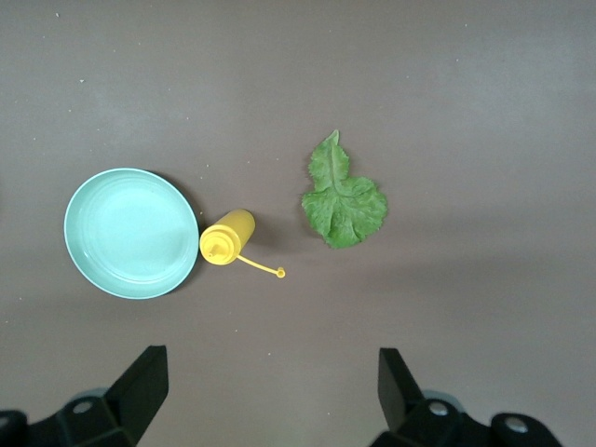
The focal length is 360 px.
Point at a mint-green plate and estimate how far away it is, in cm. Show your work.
Pixel: (131, 230)
Endpoints: (131, 169), (131, 298)
Span in pixels = 298 − 169 = 129 px
Physical span ≈ 19.7 cm
Distance = focal length × physical span / span in pixels = 360 × 19.7 / 129 = 55.0 cm
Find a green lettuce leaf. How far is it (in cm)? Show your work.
Pixel: (346, 207)
Endpoints: (311, 160), (366, 236)
Span in pixels = √((366 − 311)² + (236 − 160)²) = 94 px
Physical span ≈ 14.2 cm
Distance = focal length × physical span / span in pixels = 360 × 14.2 / 94 = 54.4 cm
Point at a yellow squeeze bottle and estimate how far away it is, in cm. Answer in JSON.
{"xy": [224, 239], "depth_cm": 40.0}
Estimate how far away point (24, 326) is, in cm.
58.3
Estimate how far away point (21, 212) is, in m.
0.546
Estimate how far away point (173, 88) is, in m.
0.511
